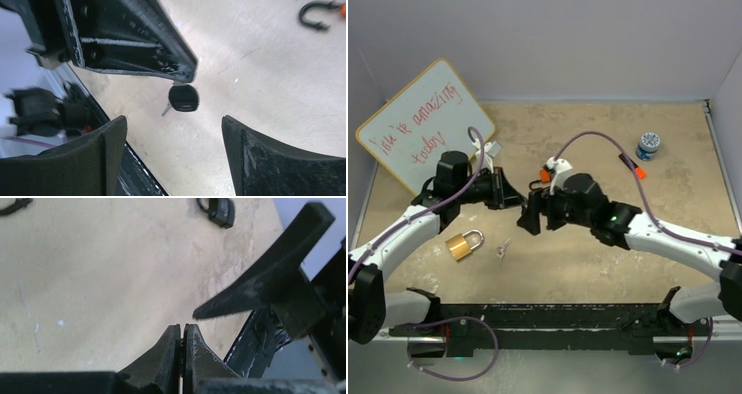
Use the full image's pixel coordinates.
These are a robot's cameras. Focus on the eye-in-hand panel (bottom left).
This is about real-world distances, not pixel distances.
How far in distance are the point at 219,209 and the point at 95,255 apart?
0.244 meters

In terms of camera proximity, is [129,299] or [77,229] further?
[129,299]

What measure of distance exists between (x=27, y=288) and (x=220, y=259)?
317mm

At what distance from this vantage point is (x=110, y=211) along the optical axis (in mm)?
303

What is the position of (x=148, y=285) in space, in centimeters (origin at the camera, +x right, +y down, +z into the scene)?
(-3.2, -1.5, 33.4)

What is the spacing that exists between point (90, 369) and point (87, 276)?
10.4cm

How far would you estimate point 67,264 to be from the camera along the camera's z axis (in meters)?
0.265

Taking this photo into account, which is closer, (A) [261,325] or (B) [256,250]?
(A) [261,325]

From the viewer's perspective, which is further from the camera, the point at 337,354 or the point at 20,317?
the point at 20,317

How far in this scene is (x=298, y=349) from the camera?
64.4 centimetres

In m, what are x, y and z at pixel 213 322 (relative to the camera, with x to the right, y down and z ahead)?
(0.072, 0.046, 0.419)

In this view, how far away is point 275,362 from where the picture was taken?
0.547 m

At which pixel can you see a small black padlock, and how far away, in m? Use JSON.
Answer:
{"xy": [217, 208], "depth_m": 0.418}

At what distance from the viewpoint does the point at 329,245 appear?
2.172 ft

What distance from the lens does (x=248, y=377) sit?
17.74 inches

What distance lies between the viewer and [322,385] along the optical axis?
0.103ft

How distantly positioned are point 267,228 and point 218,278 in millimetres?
271

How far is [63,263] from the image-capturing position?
0.860ft
